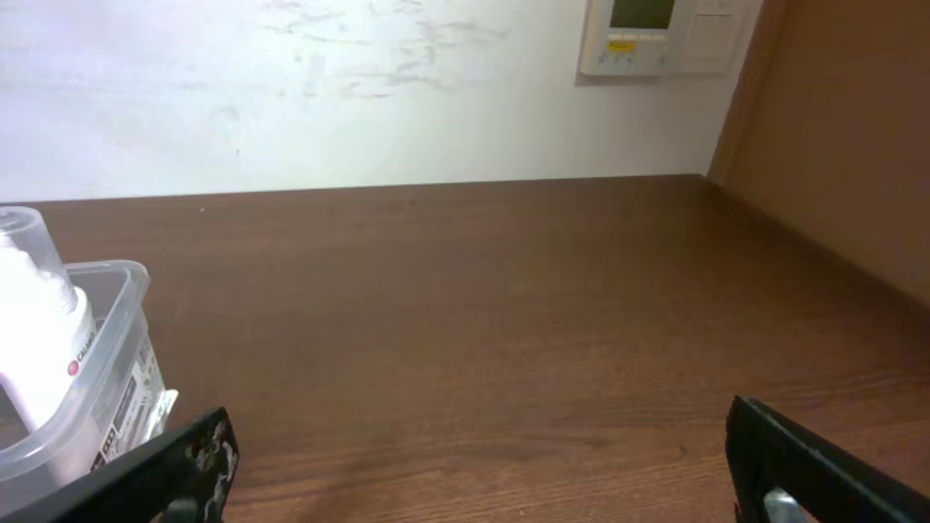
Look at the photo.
distance gripper fingertips→the container at [108, 419], in centimeters? Leave out the unit. 19.8
Is the fingertip distance to the bottle shorter than 43 cm? Yes.
